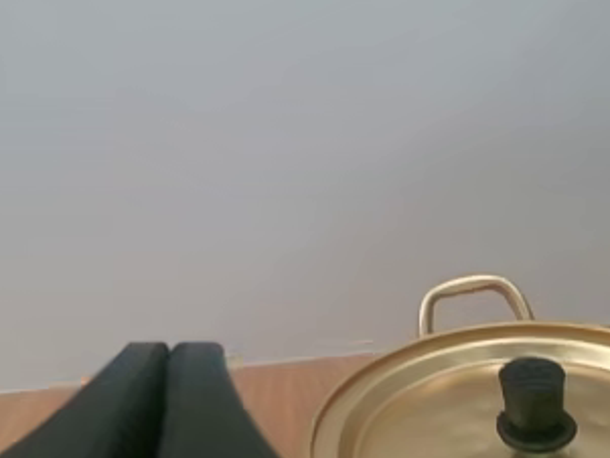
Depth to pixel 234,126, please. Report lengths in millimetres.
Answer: 466
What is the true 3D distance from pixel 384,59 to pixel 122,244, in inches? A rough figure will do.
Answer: 8
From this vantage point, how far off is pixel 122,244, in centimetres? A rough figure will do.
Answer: 50
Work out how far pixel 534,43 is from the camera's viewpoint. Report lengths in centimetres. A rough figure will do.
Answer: 45
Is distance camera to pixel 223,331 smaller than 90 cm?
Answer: Yes
